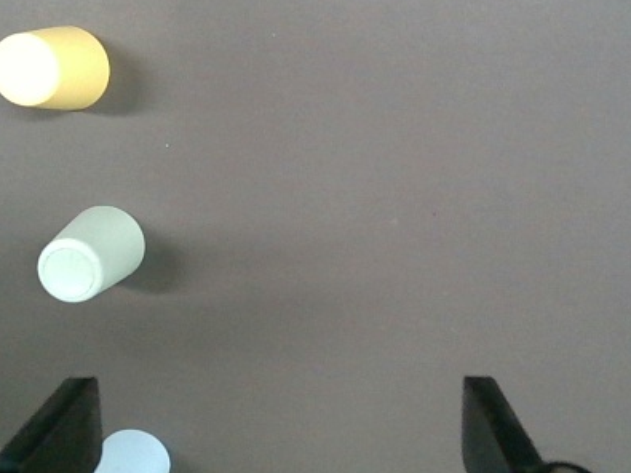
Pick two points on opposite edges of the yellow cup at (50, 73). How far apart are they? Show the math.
Actual size ≈ 6.7 cm
Edge pixels: (50, 27), (50, 107)
Apparent size = 107 - 27 = 80 px
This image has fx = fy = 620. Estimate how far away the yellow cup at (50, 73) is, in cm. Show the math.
Distance from the camera = focal length * actual size / apparent size = 620 * 6.7 / 80 = 51.9 cm
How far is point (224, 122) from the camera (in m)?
0.570
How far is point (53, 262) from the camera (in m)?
0.517
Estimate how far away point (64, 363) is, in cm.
62.4
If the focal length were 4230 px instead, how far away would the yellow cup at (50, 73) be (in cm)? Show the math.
Distance from the camera = focal length * actual size / apparent size = 4230 * 6.7 / 80 = 354.3 cm
